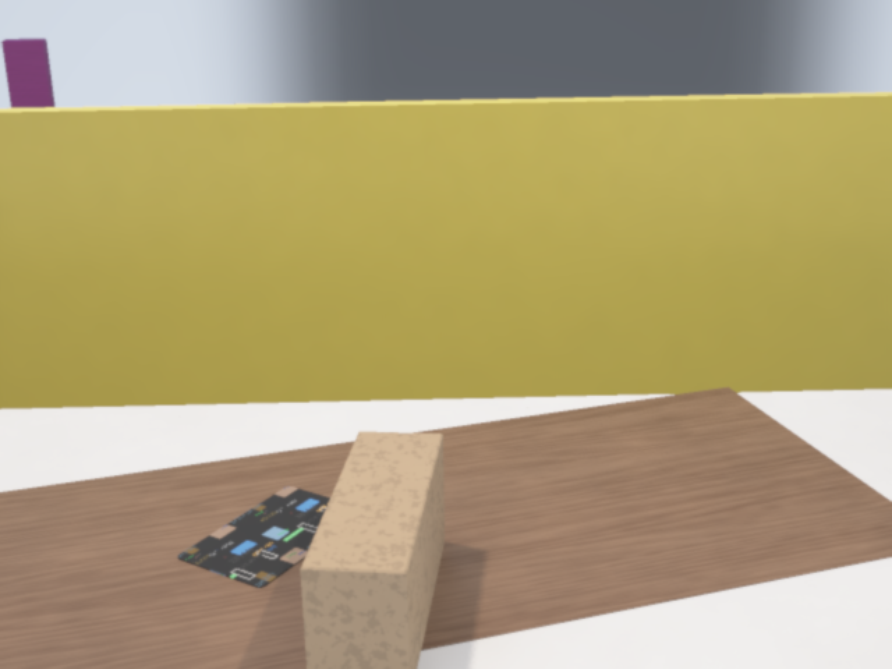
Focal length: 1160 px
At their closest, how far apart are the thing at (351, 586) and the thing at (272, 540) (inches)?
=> 0.5 inches
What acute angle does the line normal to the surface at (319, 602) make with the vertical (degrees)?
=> 90°
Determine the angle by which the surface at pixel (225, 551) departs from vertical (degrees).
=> 90°
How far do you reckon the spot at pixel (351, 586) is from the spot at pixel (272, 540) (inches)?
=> 5.6 inches
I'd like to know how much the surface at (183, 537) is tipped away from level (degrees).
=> 0°
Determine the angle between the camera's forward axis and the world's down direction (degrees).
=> 70°
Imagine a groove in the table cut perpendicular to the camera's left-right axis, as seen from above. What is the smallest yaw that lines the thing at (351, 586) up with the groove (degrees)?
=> 7°
